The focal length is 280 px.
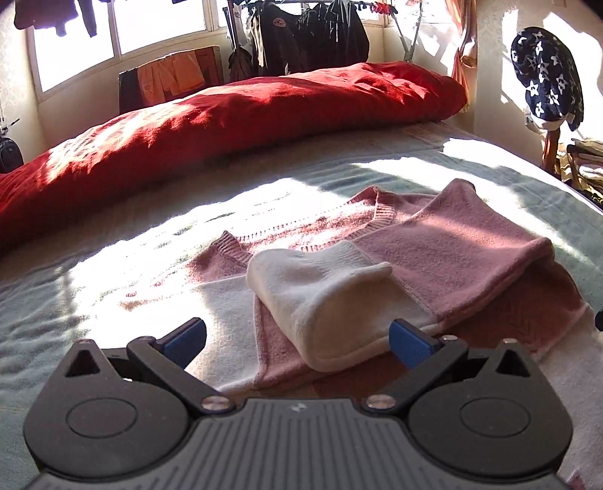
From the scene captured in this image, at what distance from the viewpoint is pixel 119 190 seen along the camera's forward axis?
0.479 m

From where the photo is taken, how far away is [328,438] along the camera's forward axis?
48 millimetres

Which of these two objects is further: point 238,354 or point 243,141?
point 243,141

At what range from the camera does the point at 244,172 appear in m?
0.496

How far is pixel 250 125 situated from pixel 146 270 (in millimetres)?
363

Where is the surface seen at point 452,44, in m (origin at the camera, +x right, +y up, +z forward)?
(1.109, 1.509, 1.359)

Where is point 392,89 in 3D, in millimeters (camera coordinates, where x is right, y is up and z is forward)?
(257, 452, 646)

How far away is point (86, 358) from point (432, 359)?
0.377ft

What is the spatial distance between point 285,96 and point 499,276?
542 millimetres

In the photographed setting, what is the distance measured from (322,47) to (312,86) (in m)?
1.354

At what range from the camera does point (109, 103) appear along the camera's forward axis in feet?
5.135

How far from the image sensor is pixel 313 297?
0.574 feet

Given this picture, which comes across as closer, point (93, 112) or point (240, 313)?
point (240, 313)

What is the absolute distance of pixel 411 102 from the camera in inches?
25.05

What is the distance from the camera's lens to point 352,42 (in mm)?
1262

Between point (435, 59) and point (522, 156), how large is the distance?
1083 mm

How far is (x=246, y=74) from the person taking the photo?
4.956 ft

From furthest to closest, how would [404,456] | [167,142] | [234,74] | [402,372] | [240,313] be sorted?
[234,74] → [167,142] → [240,313] → [402,372] → [404,456]

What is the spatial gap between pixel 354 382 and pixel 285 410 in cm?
13.1

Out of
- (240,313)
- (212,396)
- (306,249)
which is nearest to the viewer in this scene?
(212,396)

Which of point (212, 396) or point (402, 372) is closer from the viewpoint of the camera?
point (212, 396)

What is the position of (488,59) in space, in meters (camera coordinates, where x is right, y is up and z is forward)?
(1.167, 1.197, 1.102)

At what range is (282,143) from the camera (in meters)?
0.582
